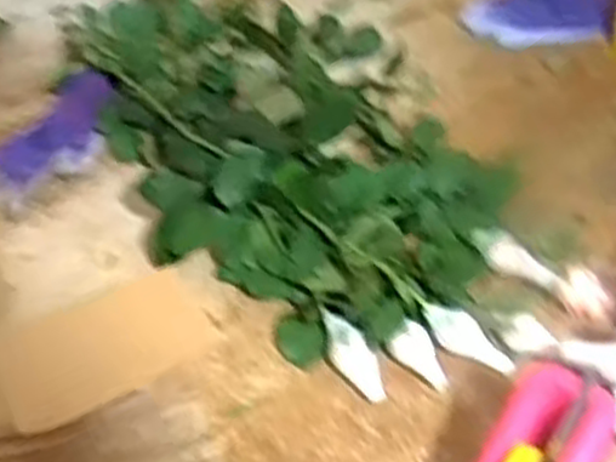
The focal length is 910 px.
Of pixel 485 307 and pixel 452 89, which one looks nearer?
pixel 485 307

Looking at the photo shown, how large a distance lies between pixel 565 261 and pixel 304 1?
1.649 feet

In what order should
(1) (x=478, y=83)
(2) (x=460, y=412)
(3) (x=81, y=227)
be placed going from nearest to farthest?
(2) (x=460, y=412) → (3) (x=81, y=227) → (1) (x=478, y=83)

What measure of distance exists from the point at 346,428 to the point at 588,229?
31.3 centimetres

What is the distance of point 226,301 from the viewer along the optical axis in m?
0.838

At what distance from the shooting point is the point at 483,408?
0.752 meters

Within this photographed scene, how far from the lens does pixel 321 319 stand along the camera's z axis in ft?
2.600

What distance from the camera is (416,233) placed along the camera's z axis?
0.841 m

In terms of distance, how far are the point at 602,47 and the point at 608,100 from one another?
0.082 metres

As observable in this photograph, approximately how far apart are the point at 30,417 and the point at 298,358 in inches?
11.02

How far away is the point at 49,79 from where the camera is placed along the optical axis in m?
1.077

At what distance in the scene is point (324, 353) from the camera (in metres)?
0.776

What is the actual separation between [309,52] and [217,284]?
358mm

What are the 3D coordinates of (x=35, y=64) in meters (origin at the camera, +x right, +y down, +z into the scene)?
(-0.330, -0.201, 1.105)

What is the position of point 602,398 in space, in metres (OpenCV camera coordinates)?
(0.208, 0.119, 0.640)

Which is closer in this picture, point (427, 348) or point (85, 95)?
point (427, 348)

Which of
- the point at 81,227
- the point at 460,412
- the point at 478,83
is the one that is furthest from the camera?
the point at 478,83

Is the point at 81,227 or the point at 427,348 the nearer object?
the point at 427,348

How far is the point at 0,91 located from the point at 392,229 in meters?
0.527

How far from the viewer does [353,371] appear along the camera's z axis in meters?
0.757

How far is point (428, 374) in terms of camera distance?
2.515 ft

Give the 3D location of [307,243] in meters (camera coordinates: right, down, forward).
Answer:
(-0.001, 0.012, 0.838)

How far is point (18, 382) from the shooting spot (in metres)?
0.567
